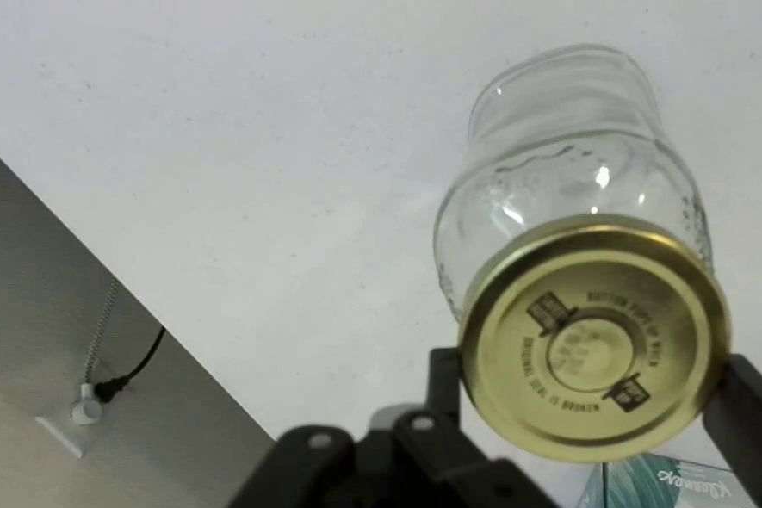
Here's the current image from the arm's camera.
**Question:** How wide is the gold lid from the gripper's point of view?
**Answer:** Around 6 centimeters, I'd say.

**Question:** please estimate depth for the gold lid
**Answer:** That's 15 centimeters.

